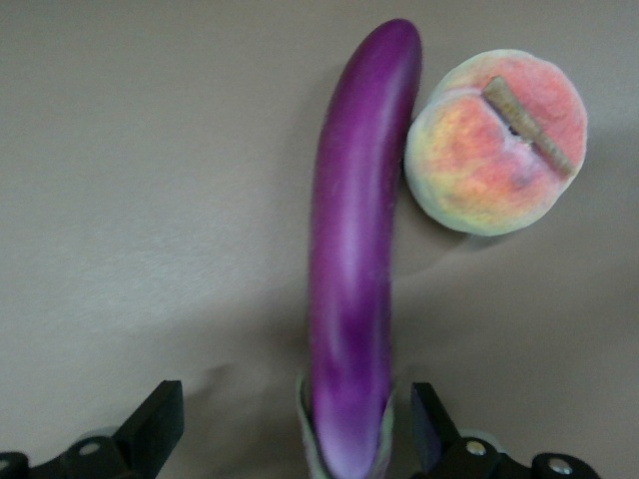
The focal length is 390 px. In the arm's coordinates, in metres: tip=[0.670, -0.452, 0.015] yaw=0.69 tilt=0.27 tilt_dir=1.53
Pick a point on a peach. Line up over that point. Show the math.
Peach: at (495, 144)
Going straight down, the gripper lands at: (294, 381)
Error right in the picture ≈ 0.066 m
Error up in the picture ≈ 0.092 m
Picture right, in the arm's axes = (cos(yaw), sin(yaw)) = (cos(0.69), sin(0.69)) = (0.771, 0.637)
Picture up, in the arm's axes = (-sin(yaw), cos(yaw)) = (-0.637, 0.771)
Move = error right × picture right + error up × picture up = 0.066 × (0.771, 0.637) + 0.092 × (-0.637, 0.771) = (-0.008, 0.113) m
Goal = tip + move = (0.670, -0.452) + (-0.008, 0.113) = (0.662, -0.339) m
Length of the move = √((-0.008)² + 0.113²) = 0.113 m
Lined up to begin with (within 0.02 m)? 0.113 ≥ 0.02, so no
